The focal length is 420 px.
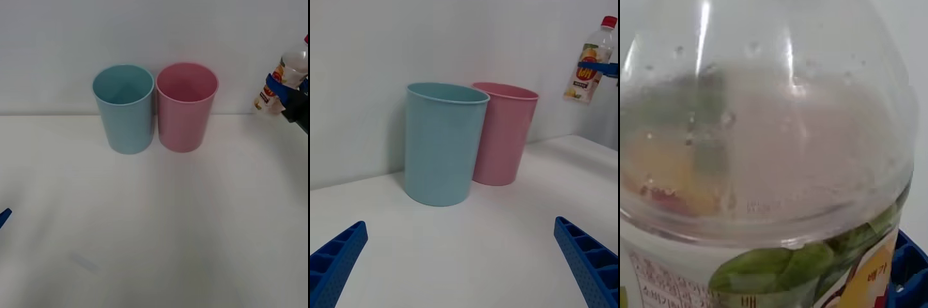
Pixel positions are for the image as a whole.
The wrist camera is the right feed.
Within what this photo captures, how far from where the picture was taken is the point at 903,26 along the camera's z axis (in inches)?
9.92

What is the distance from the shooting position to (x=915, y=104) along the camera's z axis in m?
0.275

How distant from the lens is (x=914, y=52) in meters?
0.258

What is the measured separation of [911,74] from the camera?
27.0 centimetres

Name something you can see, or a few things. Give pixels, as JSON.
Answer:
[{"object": "bottle", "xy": [749, 150]}]

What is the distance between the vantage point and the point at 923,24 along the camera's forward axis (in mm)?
248
